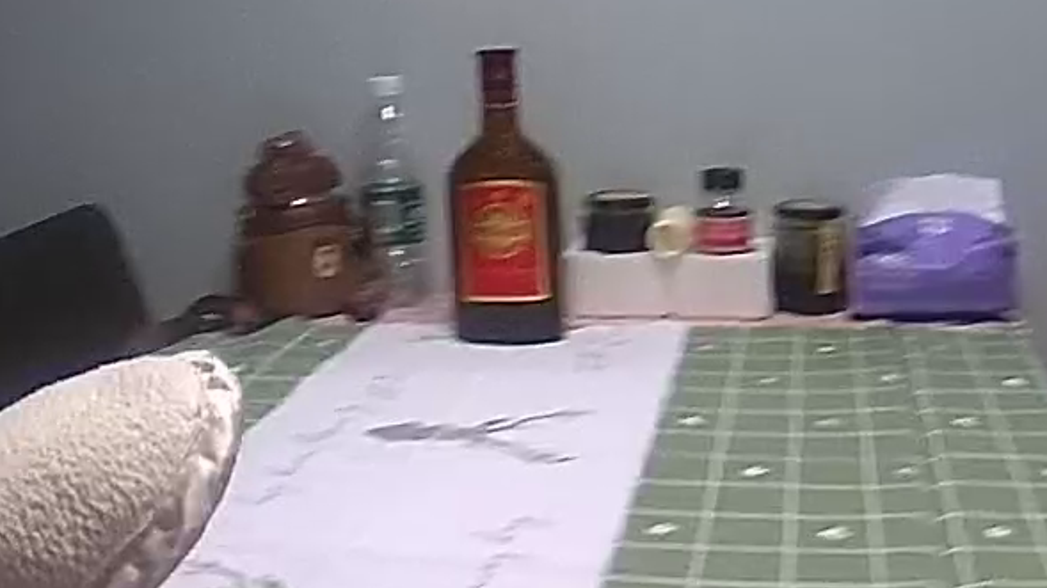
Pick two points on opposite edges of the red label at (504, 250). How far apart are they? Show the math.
True size ≈ 10.3 cm
Opposite edges: (504, 180), (504, 301)
Size in pixels = 301 − 180 = 121 px
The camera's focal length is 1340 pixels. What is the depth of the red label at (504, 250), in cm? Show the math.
Depth = focal length × true size / size in pixels = 1340 × 10.3 / 121 = 114.1 cm
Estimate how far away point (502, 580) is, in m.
0.720
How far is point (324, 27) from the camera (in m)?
1.275
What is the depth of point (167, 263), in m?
1.392
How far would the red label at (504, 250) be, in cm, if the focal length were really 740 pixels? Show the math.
Depth = focal length × true size / size in pixels = 740 × 10.3 / 121 = 63.0 cm
